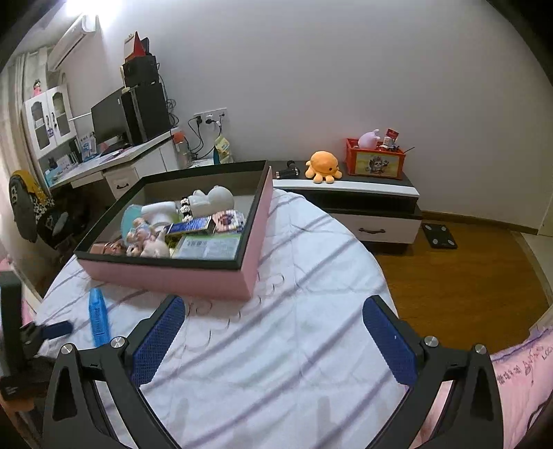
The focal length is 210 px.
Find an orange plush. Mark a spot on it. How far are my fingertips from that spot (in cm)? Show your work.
Where the fingertips would meet: pixel (273, 295), depth ≈ 12.9 cm
Orange plush: pixel (323, 164), depth ≈ 100.3 cm
Ahead = object depth − fingertip depth = 100.3 − 12.9 = 87.4 cm
Right of the fingertips ≈ 25.7 cm
Down from the fingertips ≈ -39.8 cm
Distance = √(ahead² + right² + down²) = √(87.4² + 25.7² + (-39.8)²) = 99.4 cm
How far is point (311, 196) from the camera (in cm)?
105.7
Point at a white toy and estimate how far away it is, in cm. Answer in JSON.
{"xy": [367, 141], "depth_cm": 98.5}
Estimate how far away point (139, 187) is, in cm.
37.8
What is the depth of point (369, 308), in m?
0.101
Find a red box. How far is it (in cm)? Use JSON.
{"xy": [363, 162], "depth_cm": 102.3}
